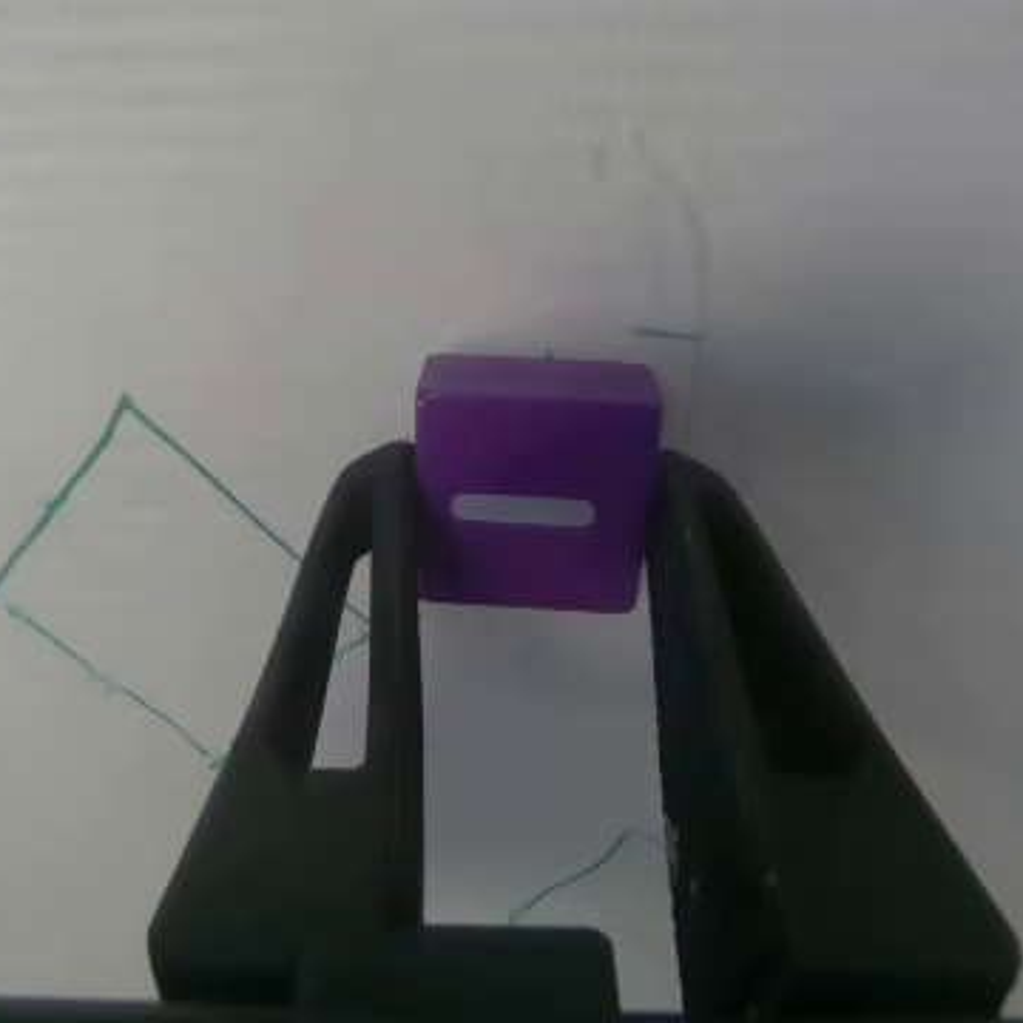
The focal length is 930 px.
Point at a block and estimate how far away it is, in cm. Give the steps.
Location: (535, 441)
Endpoints: (528, 605), (541, 358)
Span in pixels = sqrt((541 - 528)**2 + (605 - 358)**2) = 247 px
Actual span ~ 3.2 cm
Depth = focal length * actual span / span in pixels = 930 * 3.2 / 247 = 12.0 cm
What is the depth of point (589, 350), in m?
0.124
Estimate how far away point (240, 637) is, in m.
0.150
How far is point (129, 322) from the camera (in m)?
0.127
